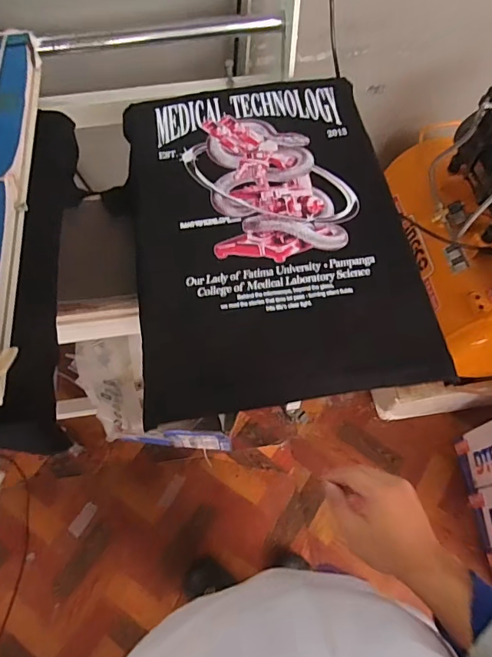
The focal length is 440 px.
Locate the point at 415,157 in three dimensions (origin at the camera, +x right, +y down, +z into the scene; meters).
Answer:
(0.496, -0.501, 1.310)

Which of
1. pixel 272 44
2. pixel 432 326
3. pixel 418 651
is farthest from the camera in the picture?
pixel 272 44

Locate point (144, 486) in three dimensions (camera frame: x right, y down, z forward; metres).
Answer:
(-0.319, 0.495, 1.392)

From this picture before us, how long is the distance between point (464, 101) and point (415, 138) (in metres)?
0.16

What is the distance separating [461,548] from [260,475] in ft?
1.97

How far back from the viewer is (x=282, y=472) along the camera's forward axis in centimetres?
141.4

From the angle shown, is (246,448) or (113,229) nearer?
(113,229)

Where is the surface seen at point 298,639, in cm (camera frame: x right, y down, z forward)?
(3.8, 22.6, 32.1)

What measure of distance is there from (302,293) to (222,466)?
3.078 ft

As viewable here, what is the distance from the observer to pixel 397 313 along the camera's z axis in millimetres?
610

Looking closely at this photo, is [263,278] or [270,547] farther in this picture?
[270,547]

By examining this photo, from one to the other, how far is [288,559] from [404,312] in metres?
0.98

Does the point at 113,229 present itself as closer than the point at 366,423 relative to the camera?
Yes

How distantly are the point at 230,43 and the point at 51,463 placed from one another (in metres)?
1.28

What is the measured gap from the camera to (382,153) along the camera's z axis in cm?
137.1

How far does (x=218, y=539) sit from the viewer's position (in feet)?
4.43

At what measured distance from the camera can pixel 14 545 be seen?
1325 millimetres

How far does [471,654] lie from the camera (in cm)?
37.0

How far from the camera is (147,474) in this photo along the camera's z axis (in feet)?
4.60

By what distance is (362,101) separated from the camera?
4.149 ft

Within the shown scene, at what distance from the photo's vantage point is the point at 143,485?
4.566 feet

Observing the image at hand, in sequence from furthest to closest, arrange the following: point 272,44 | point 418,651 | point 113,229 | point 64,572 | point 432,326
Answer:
1. point 64,572
2. point 272,44
3. point 113,229
4. point 432,326
5. point 418,651

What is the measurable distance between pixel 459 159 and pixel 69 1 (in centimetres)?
93.8
